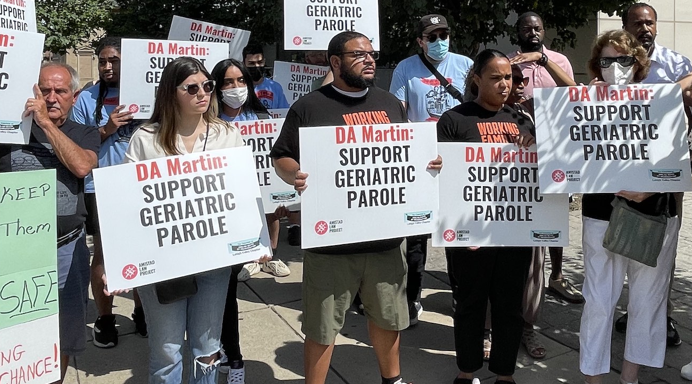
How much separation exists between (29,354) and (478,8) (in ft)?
27.9

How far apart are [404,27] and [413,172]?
6.68 m

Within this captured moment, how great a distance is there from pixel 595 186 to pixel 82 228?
109 inches

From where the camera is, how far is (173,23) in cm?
678

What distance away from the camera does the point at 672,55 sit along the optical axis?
193 inches

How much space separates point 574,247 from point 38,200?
613 centimetres

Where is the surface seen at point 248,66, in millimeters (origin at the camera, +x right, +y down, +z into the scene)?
(-900, -1167, 6453)

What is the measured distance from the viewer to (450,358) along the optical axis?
479 cm

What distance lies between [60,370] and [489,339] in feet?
9.47

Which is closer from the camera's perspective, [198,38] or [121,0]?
[198,38]

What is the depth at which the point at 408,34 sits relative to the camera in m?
10.0

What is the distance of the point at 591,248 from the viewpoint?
3.94 metres

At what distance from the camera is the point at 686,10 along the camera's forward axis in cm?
1365

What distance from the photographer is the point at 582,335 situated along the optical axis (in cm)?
396

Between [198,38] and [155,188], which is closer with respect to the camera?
[155,188]

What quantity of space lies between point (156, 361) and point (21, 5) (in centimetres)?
366

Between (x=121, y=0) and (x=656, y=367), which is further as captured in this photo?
(x=121, y=0)

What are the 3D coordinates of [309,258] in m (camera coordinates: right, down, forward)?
(-0.19, 0.35, 3.73)

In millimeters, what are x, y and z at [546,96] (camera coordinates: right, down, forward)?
(1130, -538, 3887)

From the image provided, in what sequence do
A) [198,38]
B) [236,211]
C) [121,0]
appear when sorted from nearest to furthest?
1. [236,211]
2. [198,38]
3. [121,0]

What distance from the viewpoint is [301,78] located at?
7.60m

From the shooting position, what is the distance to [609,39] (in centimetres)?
409

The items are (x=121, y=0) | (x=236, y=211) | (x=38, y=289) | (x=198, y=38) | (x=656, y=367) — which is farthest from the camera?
(x=121, y=0)
